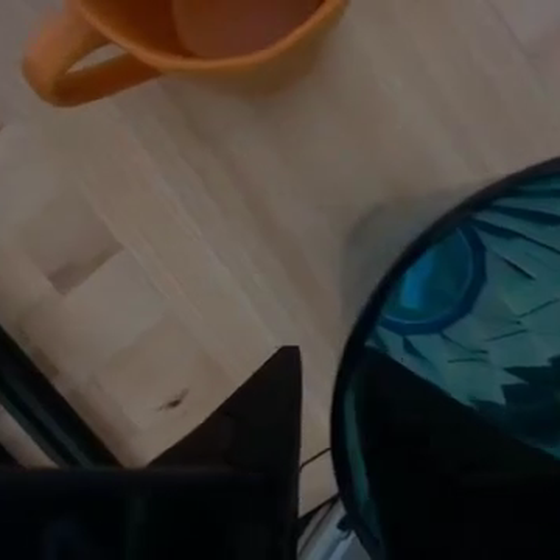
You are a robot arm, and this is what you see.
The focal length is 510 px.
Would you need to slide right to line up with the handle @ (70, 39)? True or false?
False
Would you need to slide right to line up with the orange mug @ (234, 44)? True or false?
False
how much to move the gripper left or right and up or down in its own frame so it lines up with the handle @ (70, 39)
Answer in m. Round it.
left: 0.07 / up: 0.07
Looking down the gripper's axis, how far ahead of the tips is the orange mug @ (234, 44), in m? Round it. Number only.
0.14
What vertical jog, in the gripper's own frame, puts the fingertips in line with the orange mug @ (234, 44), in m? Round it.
up: 0.08
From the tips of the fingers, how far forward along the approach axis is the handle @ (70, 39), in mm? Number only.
63
